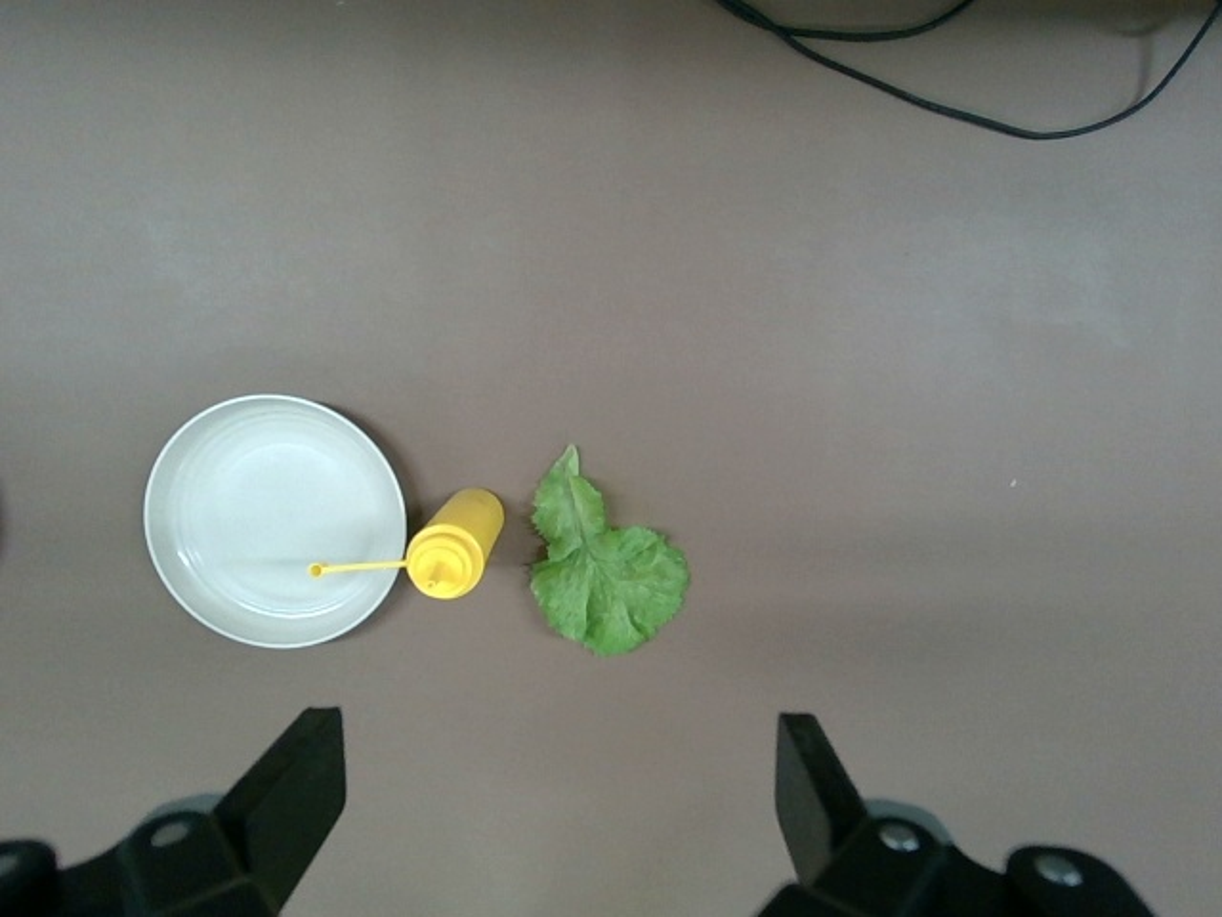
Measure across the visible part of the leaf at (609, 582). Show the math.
True span ≈ 13.9 cm
Edges: (535, 511), (658, 629)
Span in the image = √((658 - 535)² + (629 - 511)²) = 170 px
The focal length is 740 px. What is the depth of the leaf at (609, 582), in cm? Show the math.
Distance from the camera = focal length · true span / span in the image = 740 · 13.9 / 170 = 60.5 cm
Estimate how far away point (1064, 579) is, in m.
0.619
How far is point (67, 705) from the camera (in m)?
0.603
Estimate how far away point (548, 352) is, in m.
0.579
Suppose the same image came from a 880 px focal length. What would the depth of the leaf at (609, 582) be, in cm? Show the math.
Distance from the camera = focal length · true span / span in the image = 880 · 13.9 / 170 = 72.0 cm
